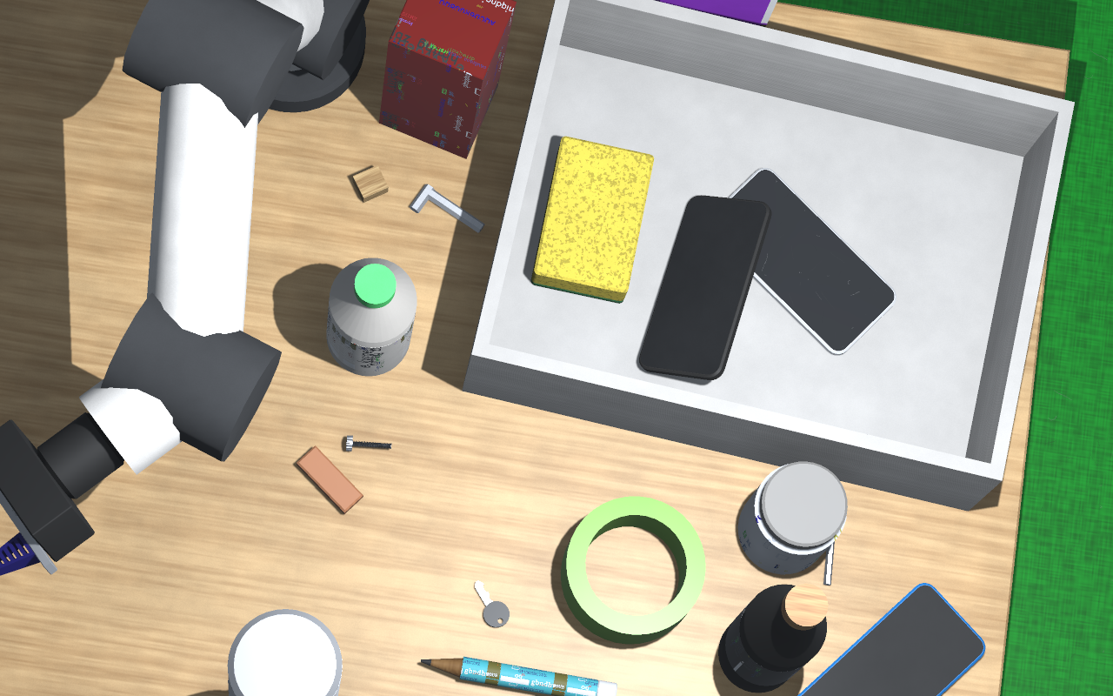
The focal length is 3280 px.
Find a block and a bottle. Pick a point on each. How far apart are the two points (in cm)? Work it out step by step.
Block: at (329, 479), depth ≈ 247.6 cm
Bottle: at (370, 316), depth ≈ 238.4 cm
Difference across the image ≈ 12.8 cm
Depth difference = 247.6 − 238.4 = 9.2 cm
Straight-line distance = √(difference across the image² + depth difference²) = √(12.8² + 9.2²) = 15.8 cm
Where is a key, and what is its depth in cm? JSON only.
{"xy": [492, 608], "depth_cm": 247.0}
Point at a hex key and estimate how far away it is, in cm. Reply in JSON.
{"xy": [446, 206], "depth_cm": 253.7}
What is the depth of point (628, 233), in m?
2.512
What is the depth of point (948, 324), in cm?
255.5
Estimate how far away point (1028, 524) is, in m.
3.317
